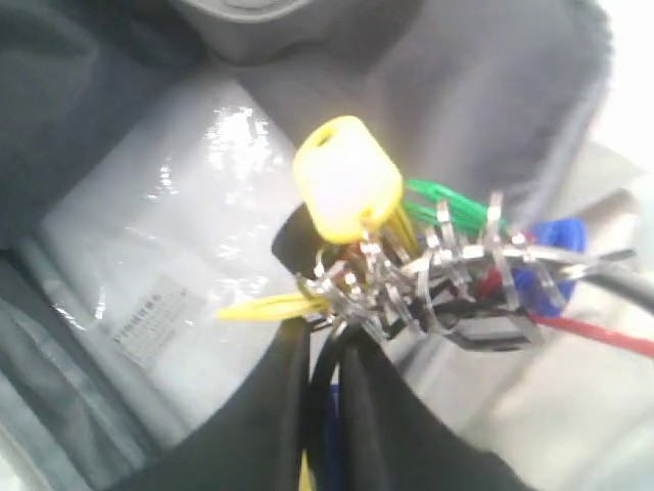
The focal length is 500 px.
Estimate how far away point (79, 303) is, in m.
0.292
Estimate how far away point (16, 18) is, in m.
0.237
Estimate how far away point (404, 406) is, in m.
0.081
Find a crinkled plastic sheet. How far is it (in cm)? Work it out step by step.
Pixel: (157, 242)
Edges: (92, 352), (291, 153)
Span in the image = √((291 - 92)² + (352 - 153)²) = 281 px
True span ≈ 15.9 cm
Depth = focal length · true span / span in the image = 500 · 15.9 / 281 = 28.3 cm
